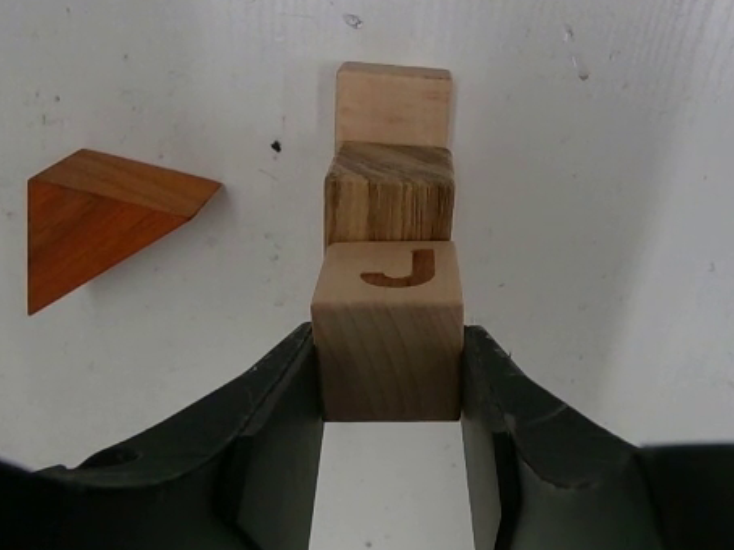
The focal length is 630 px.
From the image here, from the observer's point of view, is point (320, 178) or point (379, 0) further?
point (320, 178)

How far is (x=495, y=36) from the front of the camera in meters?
0.16

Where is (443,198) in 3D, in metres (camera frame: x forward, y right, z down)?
(0.141, 0.017, -0.017)

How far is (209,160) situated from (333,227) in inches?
2.38

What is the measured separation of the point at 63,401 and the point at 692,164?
22.3 cm

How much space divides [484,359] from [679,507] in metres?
0.08

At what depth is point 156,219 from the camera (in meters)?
0.17

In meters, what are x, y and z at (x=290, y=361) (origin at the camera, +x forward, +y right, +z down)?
(0.117, -0.014, 0.016)

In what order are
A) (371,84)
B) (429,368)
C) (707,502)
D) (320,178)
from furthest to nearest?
(320,178) > (371,84) > (429,368) > (707,502)

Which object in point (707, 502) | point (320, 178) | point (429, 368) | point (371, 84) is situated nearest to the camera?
point (707, 502)

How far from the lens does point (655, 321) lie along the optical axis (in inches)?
7.83

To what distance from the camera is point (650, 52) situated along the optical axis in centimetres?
16.3

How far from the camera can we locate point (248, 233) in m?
0.20

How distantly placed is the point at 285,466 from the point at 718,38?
15.3 centimetres

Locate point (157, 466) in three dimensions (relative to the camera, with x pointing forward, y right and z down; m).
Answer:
(0.071, -0.023, 0.021)

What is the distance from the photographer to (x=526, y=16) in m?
0.16

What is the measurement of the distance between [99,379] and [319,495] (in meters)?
0.09

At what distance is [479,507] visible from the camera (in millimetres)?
97

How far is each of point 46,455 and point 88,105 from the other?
13.7cm

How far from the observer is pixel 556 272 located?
194 millimetres

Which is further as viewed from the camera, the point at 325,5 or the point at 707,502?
the point at 325,5

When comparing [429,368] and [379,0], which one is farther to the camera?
[379,0]

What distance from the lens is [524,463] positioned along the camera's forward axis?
2.61 inches
